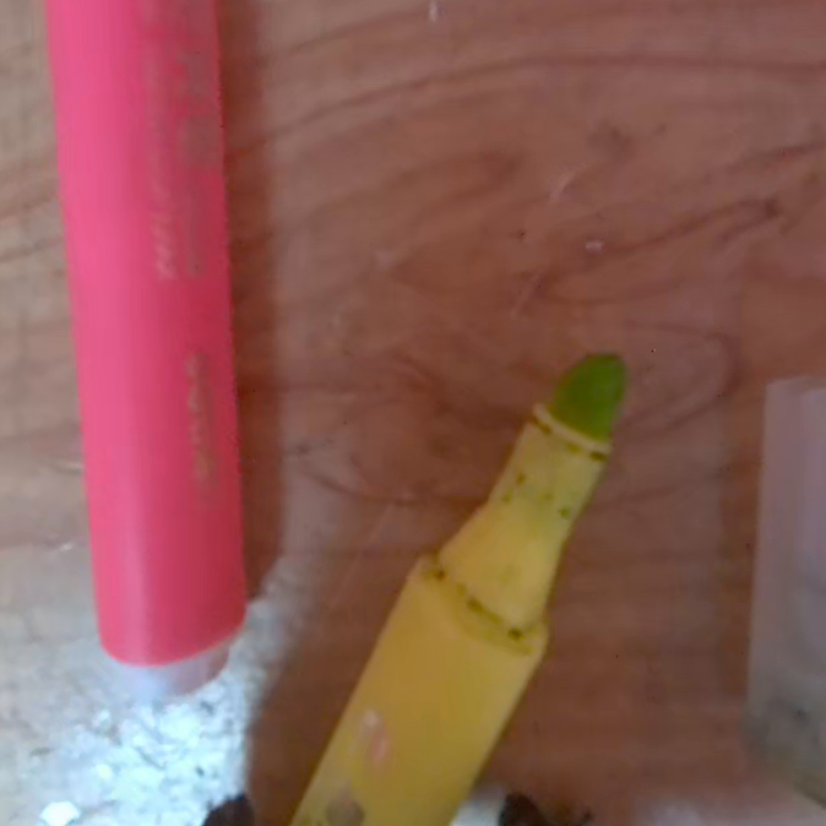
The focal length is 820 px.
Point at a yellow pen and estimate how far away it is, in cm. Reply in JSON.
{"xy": [461, 639], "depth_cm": 8.0}
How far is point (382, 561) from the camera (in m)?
0.092
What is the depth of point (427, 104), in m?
0.080
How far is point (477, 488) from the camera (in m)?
0.088
